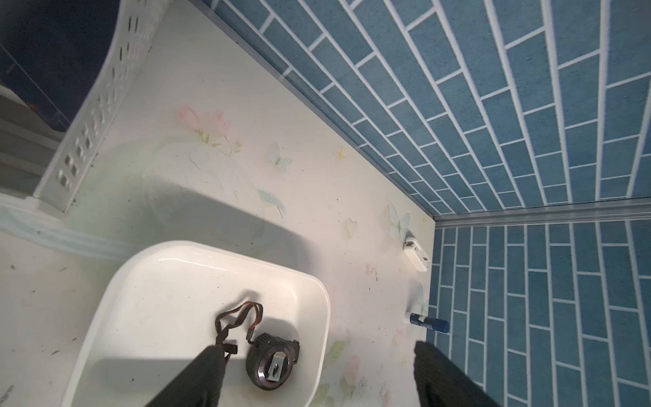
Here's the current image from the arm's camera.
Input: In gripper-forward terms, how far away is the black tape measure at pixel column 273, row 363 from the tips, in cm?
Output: 12.1cm.
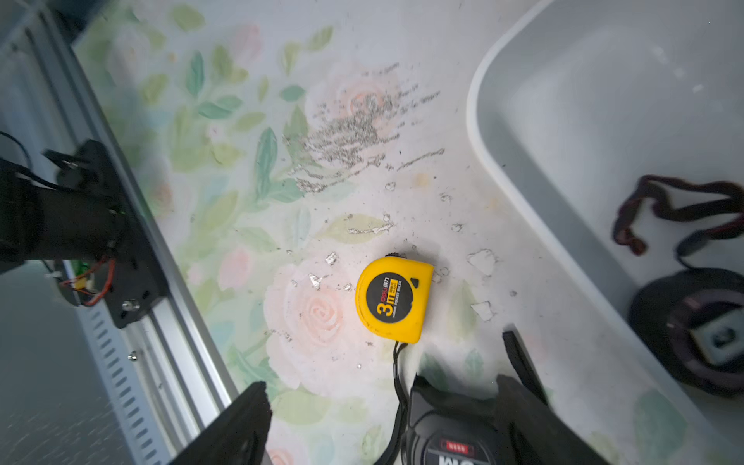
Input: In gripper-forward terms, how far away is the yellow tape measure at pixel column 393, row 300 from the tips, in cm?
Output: 9.1cm.
